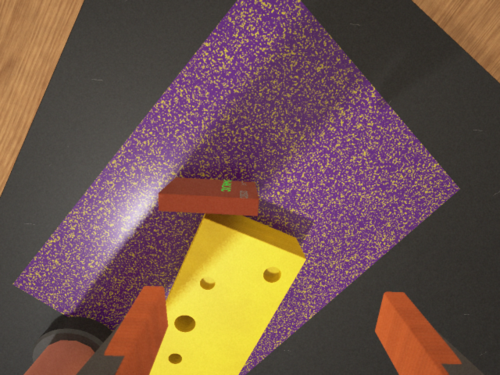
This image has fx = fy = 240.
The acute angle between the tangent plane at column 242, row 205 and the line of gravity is 90 degrees.
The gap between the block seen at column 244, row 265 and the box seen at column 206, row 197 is 10 mm.
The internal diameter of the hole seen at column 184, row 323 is 21 mm.
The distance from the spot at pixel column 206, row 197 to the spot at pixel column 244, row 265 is 80 mm.
